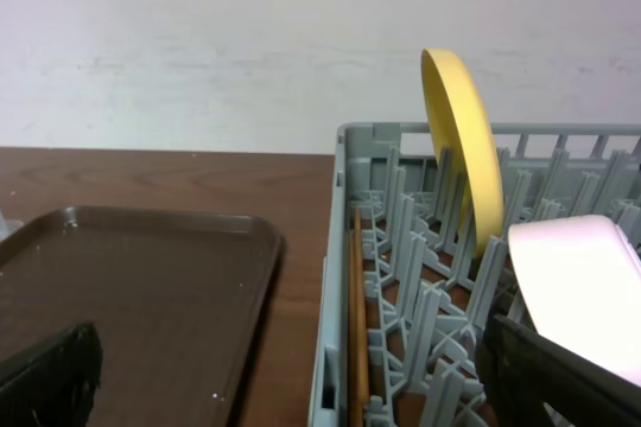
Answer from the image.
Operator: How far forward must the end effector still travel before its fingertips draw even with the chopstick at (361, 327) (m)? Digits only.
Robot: 0.149
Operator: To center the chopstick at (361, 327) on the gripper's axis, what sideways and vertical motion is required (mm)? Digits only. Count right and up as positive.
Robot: (+57, -122)
